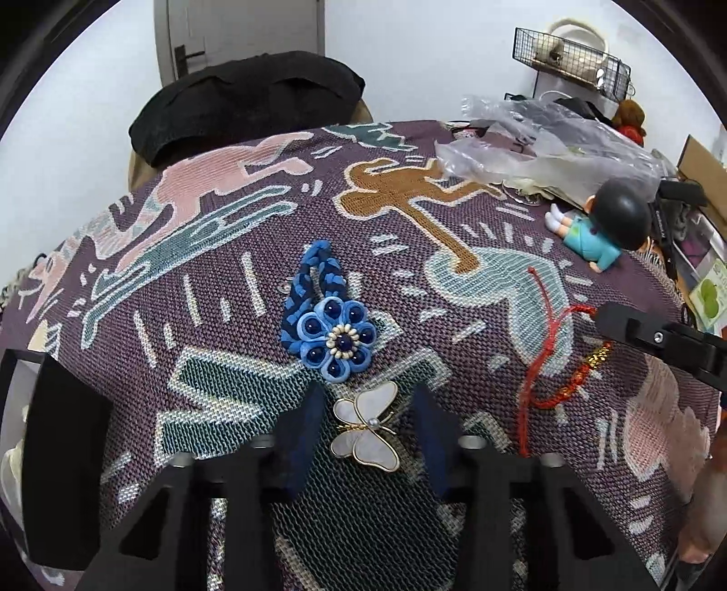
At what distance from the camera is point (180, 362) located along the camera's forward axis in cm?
13.4

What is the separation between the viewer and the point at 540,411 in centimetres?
11.9

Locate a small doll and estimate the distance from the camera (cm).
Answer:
(600, 232), 17.1 cm

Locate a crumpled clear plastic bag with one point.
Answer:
(545, 141)

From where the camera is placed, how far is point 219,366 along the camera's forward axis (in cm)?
13.4

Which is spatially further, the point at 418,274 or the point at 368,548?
the point at 418,274

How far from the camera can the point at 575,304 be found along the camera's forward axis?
16.2 centimetres

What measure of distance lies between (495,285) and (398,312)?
7.1 cm

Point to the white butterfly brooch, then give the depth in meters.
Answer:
(366, 434), 0.112 meters

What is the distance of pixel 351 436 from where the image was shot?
0.11 metres

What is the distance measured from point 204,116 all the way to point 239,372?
1.590 ft

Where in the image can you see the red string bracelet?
(547,351)

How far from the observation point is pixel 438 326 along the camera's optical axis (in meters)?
0.15

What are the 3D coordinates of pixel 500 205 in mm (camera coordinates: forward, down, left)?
(239, -110, -133)

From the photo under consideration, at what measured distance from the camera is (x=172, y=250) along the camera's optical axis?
0.636 feet

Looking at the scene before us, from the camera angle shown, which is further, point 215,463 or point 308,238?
point 308,238

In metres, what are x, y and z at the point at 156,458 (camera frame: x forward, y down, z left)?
(0.099, 0.073, 0.107)

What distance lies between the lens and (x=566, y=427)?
0.11m

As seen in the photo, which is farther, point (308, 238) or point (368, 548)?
point (308, 238)

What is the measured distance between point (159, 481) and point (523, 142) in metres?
0.40

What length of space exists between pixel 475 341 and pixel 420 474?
0.254 feet
